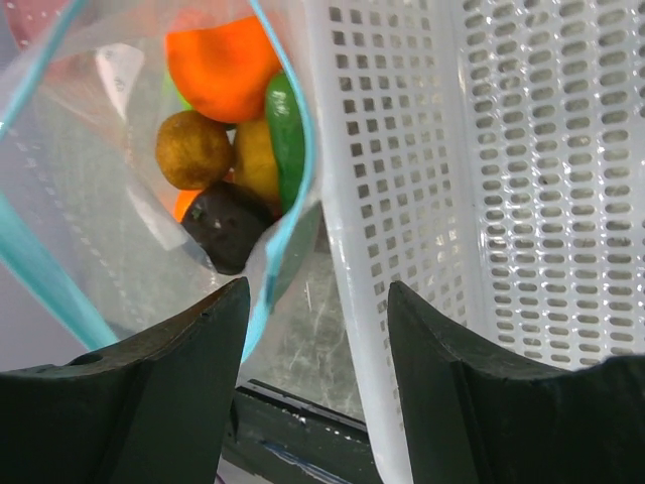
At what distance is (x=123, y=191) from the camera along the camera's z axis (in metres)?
0.510

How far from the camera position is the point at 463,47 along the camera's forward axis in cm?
23.2

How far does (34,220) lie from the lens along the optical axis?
627 millimetres

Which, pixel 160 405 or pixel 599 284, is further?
pixel 599 284

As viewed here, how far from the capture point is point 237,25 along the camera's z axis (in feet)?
0.759

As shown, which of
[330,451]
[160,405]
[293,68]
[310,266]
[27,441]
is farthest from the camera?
[330,451]

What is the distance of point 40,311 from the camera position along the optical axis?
65.6 cm

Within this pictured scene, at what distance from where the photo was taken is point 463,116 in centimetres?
24.6

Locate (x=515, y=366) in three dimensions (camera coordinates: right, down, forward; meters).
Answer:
(0.033, 0.023, 0.070)

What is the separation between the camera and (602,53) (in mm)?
196

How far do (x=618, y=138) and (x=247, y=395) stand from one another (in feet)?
1.422

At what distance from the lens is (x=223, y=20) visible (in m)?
0.231

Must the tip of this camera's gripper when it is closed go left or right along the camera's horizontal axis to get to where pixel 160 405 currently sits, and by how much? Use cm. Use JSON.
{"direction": "left", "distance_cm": 2.6}

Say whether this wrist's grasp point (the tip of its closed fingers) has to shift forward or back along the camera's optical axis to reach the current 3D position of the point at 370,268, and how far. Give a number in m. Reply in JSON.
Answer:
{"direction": "forward", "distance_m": 0.054}

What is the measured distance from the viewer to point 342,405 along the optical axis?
38.6cm

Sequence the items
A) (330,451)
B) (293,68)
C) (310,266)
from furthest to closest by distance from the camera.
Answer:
(330,451) → (310,266) → (293,68)

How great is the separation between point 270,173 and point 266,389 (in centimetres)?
28.1

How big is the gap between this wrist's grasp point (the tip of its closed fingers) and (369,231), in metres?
0.065

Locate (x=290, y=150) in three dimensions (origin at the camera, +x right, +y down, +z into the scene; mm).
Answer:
(-24, -55, 242)

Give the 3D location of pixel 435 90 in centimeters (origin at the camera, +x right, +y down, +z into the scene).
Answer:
(6.2, -8.8, 23.2)

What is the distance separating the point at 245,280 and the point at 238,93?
5.73 inches

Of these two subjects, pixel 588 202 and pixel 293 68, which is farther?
pixel 588 202

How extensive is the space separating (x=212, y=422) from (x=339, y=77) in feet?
0.504

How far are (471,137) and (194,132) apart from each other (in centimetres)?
18.3

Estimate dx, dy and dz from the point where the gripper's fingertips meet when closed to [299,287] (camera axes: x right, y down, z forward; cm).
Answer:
(-2.3, 2.7, 22.4)

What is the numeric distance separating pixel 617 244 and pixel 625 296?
0.031 metres

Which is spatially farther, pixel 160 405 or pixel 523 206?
pixel 523 206
